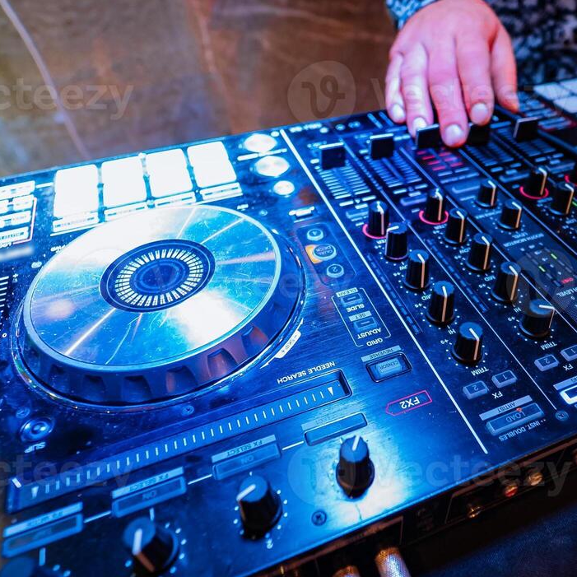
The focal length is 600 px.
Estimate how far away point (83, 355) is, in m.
0.247
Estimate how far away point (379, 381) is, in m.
0.254
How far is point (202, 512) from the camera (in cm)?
21.5
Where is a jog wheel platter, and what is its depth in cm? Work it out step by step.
Pixel: (156, 304)
Edges: (19, 348), (296, 262)
Apparent size = √((296 − 19)² + (348 − 262)²) = 290 px
True size ≈ 12.9 cm
Depth = focal length × true size / apparent size = 600 × 12.9 / 290 = 26.7 cm
